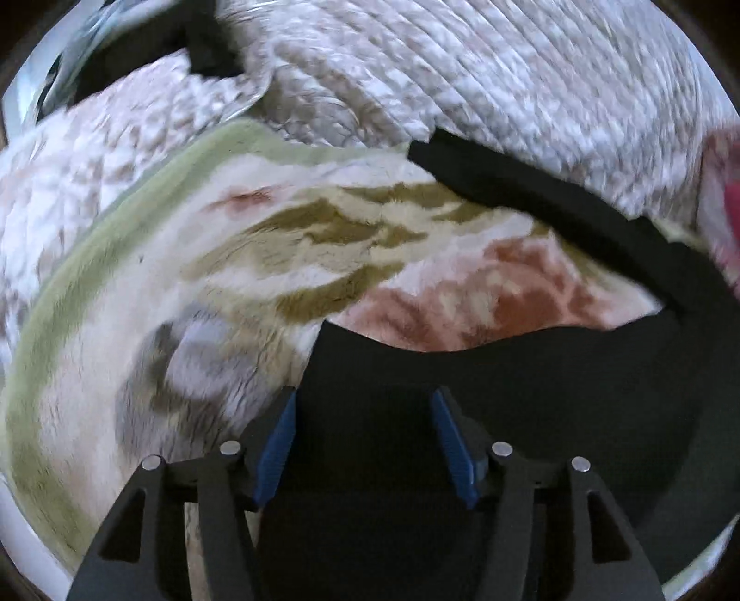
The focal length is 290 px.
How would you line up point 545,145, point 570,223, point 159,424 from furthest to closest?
point 545,145 > point 570,223 > point 159,424

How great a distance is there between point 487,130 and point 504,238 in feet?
0.678

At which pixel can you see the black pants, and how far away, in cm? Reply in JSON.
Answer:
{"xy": [532, 397], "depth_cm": 11.5}

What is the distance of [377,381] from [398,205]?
14.3 centimetres

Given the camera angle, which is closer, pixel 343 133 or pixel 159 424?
pixel 159 424

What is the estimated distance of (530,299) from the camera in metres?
0.160

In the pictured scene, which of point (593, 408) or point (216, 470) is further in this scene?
point (593, 408)

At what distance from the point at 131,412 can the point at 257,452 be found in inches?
3.48

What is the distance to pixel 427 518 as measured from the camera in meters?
0.083

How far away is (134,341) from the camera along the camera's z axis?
0.126 m

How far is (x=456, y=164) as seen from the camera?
0.236 m

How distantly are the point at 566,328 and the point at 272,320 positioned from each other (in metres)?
0.163

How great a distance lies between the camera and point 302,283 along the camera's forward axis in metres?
0.142

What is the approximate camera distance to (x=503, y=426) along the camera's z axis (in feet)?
0.356

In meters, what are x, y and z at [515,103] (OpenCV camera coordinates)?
(0.201, -0.287, 0.261)

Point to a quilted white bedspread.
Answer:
[508, 69]

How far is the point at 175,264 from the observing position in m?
0.160

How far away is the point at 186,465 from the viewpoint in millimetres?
64

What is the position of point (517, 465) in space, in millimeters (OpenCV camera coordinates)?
(42, 41, 62)

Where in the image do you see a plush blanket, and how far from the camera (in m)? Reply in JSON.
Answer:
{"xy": [185, 277], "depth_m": 0.151}
